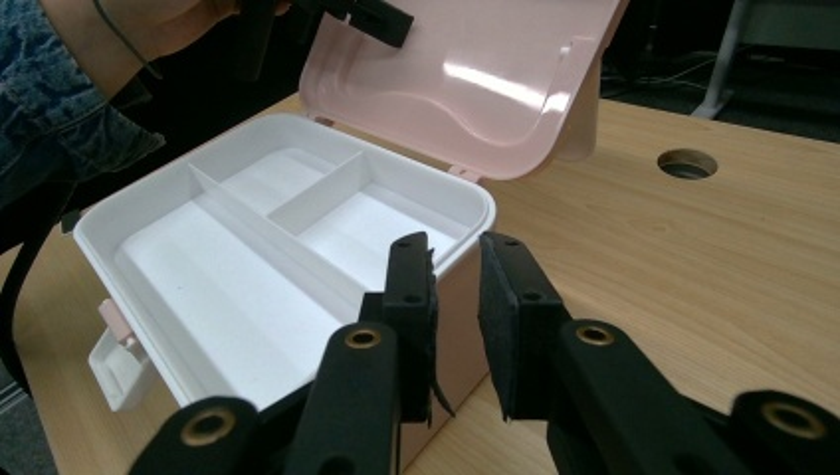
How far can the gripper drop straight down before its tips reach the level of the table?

To bring its tips level with the table, the hand must descend 7.2 in.

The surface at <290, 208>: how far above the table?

Measured up from the table, the surface at <290, 208> is at 4.9 in.

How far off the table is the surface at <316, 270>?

Relative to the table, the height of the surface at <316, 270> is 4.2 in.

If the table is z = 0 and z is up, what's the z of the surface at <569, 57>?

The surface at <569, 57> is 6.3 in above the table.

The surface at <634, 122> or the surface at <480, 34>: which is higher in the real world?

Of the surface at <634, 122> and the surface at <480, 34>, the surface at <480, 34> is higher.

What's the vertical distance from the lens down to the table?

The camera is 10.4 in above the table.

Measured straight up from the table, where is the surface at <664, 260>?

Measured up from the table, the surface at <664, 260> is at 0.0 in.

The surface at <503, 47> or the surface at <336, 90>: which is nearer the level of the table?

Of the surface at <503, 47> and the surface at <336, 90>, the surface at <336, 90> is lower.

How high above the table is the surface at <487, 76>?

Relative to the table, the height of the surface at <487, 76> is 5.7 in.

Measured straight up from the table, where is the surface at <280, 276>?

Relative to the table, the height of the surface at <280, 276> is 4.1 in.

